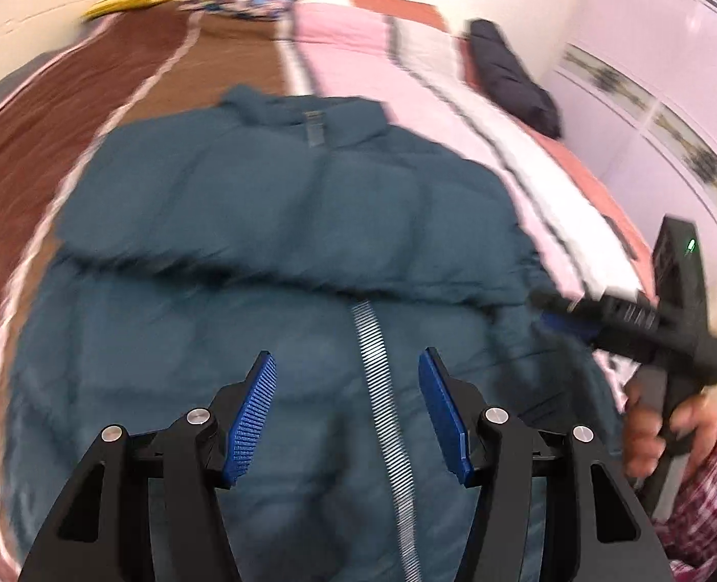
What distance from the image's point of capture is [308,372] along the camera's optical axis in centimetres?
18.4

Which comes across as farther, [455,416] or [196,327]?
[196,327]

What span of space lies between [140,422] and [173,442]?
11.0 centimetres

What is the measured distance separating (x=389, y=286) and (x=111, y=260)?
0.708 ft

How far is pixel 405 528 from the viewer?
149 mm

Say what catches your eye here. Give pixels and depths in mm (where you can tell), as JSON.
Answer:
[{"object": "teal puffer jacket", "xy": [270, 240], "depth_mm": 220}, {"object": "bed", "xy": [45, 169]}]

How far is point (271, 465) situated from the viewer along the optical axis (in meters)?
0.14

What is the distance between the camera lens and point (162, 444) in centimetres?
6.5

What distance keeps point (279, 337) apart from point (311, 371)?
3.0 cm

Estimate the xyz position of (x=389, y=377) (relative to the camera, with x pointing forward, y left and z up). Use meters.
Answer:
(0.201, -0.021, -0.057)

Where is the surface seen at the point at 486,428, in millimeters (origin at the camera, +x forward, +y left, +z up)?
(72, -34, -36)

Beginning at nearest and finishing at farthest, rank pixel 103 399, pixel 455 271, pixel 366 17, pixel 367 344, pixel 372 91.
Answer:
pixel 103 399, pixel 367 344, pixel 455 271, pixel 372 91, pixel 366 17

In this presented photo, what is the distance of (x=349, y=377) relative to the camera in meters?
0.19

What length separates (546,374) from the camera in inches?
9.56

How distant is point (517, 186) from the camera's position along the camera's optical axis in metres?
0.51

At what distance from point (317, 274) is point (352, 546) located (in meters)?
0.18

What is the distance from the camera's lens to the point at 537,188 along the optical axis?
54.5cm

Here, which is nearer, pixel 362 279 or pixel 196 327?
pixel 196 327
